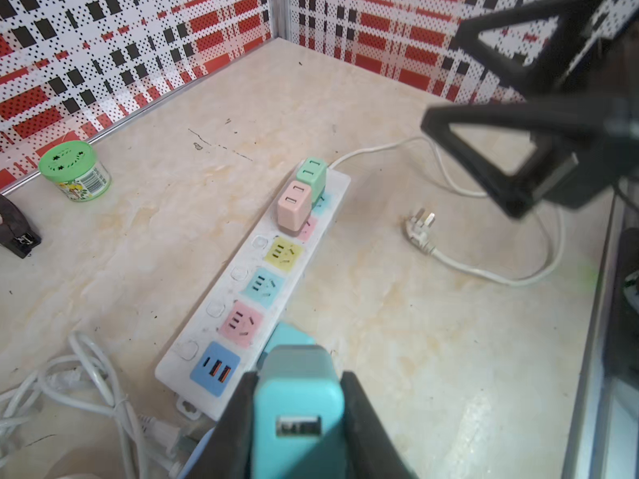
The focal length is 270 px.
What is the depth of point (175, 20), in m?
0.538
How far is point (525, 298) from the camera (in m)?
0.309
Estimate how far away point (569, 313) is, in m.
0.299
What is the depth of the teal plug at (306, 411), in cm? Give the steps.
Physical size ≈ 2.4 cm
Opposite edges: (254, 411), (343, 411)
Size in the image = 343 - 254 = 89 px
Distance = focal length × physical size / size in the image = 270 × 2.4 / 89 = 7.3 cm
